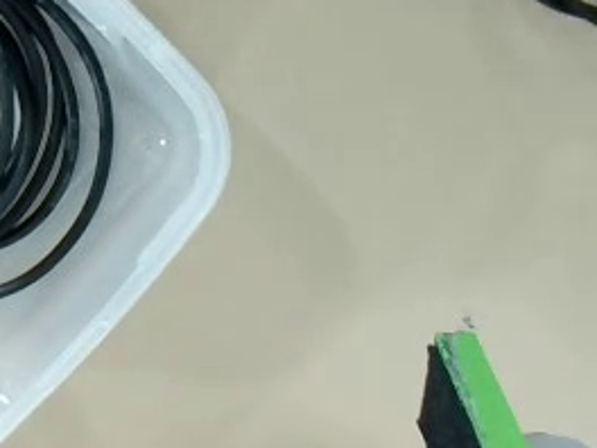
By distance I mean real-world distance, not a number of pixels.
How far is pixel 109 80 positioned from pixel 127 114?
18 millimetres

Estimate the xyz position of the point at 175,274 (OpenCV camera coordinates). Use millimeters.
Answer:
(-60, 25, 399)

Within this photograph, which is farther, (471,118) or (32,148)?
(471,118)

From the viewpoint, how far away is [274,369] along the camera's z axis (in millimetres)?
411

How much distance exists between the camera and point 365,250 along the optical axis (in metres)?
0.408

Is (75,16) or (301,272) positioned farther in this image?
(301,272)

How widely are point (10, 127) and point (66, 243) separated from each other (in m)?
0.059

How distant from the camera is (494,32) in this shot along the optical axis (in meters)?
0.403

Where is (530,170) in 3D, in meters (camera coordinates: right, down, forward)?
(0.120, -0.026, 0.413)

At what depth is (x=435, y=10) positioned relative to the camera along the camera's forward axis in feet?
1.305

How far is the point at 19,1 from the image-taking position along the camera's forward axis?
0.347 m

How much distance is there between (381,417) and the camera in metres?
0.420

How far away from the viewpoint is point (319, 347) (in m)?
0.412

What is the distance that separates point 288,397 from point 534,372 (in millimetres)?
133

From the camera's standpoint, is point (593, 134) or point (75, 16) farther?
point (593, 134)

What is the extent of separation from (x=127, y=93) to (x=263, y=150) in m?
0.071

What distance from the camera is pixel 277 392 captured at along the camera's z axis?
41.2 centimetres
